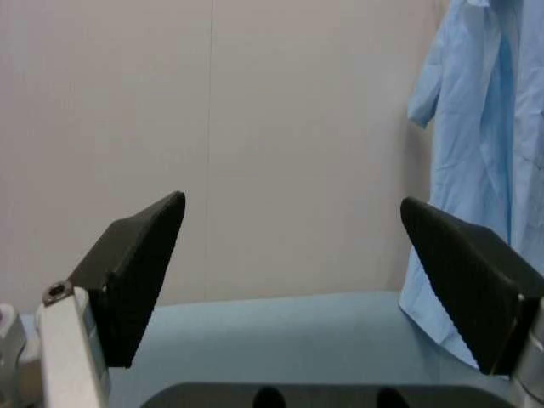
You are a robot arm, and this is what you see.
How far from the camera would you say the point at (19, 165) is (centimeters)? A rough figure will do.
55 centimeters

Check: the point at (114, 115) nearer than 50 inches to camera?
yes

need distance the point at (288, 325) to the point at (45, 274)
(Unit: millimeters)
529 millimeters

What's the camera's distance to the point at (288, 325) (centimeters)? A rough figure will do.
62 centimeters

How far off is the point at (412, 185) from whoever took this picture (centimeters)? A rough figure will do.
87 centimeters

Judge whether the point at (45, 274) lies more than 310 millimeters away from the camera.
yes

